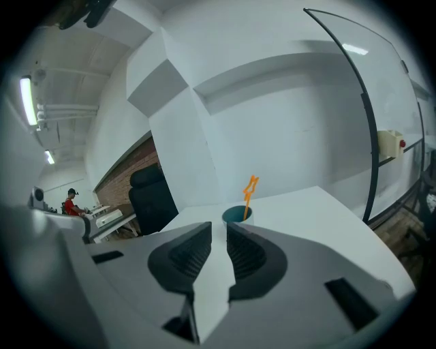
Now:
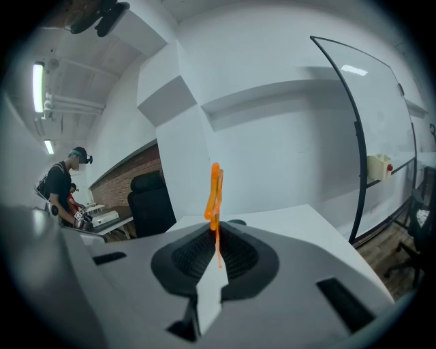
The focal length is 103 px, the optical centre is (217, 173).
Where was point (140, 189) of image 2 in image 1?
[140, 184]
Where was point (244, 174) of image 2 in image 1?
[246, 157]
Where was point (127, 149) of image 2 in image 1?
[124, 146]
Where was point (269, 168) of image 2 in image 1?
[273, 149]
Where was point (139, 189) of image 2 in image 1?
[140, 185]
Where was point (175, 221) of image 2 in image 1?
[177, 213]
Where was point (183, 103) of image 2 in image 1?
[174, 88]
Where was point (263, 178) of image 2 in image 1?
[267, 160]
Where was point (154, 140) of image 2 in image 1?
[149, 132]
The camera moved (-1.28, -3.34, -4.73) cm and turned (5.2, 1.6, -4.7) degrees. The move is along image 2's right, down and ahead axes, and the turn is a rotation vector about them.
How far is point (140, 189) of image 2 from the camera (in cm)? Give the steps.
Match in image 1: (140, 184)
Lens distortion: too large to triangulate
Depth ≈ 80.9 cm
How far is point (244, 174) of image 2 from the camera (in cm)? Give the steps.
Match in image 1: (246, 157)
Lens distortion: small
Without the rotation = (246, 157) rotated by (-5.2, -1.6, 4.7) degrees = (243, 169)
Shift in y = 169 − 174 = -5 px, too small to triangulate
Depth ≈ 72.0 cm
